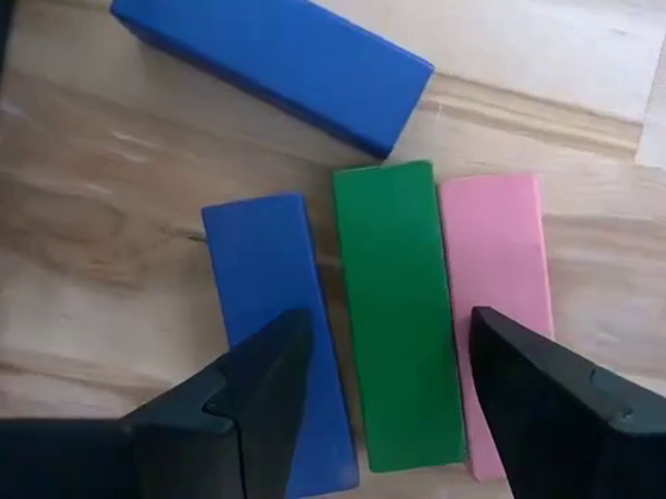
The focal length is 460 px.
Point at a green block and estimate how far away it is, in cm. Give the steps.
Location: (385, 196)
Edges: (382, 169), (419, 465)
Size in the image = √((419 − 382)² + (465 − 169)²) = 298 px
Real size ≈ 7.1 cm
Depth = focal length × real size / size in the image = 460 × 7.1 / 298 = 11.0 cm
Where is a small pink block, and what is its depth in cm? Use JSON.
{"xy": [487, 203], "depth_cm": 10.9}
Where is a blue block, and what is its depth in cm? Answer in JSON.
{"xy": [280, 46], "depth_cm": 10.7}
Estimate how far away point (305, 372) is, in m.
0.097
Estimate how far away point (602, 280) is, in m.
0.126
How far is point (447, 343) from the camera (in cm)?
10.5
